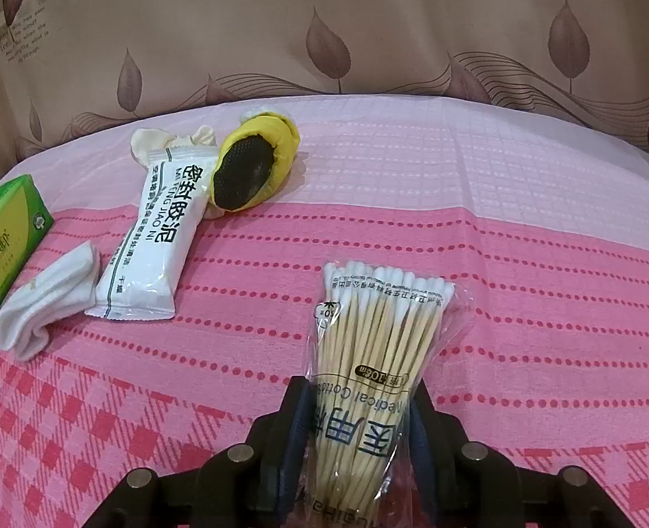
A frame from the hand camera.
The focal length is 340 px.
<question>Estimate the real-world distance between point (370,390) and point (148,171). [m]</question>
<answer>approximately 0.19 meters</answer>
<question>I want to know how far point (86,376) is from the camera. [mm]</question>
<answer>approximately 134 millimeters</answer>
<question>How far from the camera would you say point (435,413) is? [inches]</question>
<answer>approximately 3 inches</answer>
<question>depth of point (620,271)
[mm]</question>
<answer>approximately 144 millimeters</answer>
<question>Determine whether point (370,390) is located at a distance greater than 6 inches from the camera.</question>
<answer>no</answer>
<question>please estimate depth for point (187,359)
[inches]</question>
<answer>approximately 5 inches</answer>
